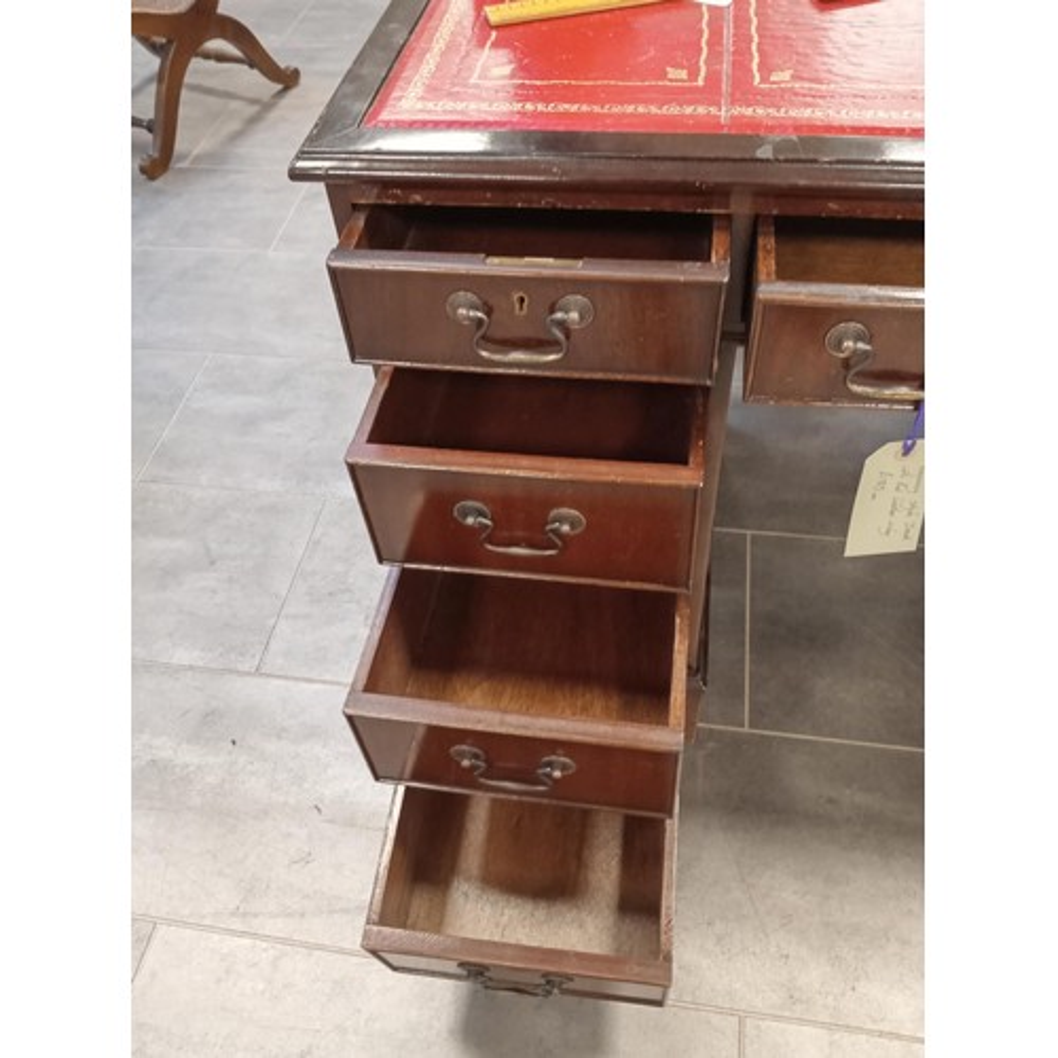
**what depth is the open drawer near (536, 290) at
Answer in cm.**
approx. 107.2 cm

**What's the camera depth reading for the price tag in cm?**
approx. 125.0 cm

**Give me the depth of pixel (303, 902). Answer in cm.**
approx. 148.0 cm

